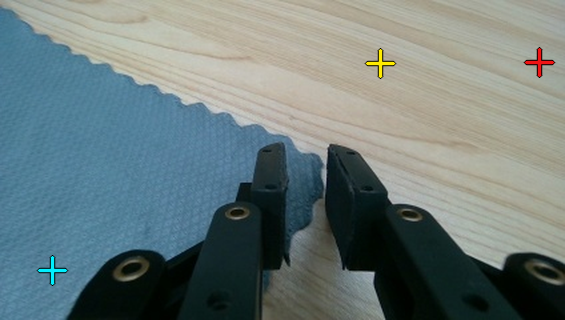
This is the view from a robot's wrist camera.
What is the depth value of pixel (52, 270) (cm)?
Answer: 9.5
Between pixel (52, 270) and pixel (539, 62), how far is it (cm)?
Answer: 24.8
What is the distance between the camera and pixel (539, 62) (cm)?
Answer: 16.1
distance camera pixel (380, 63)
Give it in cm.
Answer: 15.3
